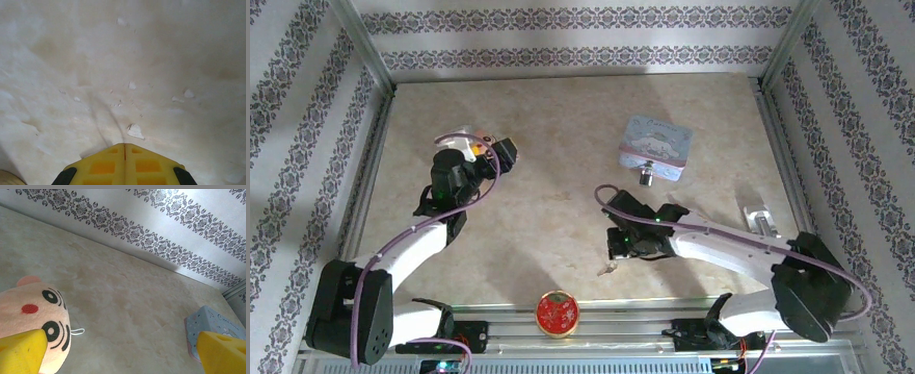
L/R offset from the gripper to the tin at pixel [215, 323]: Right by 24 centimetres.
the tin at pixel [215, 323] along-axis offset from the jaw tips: 23 centimetres.
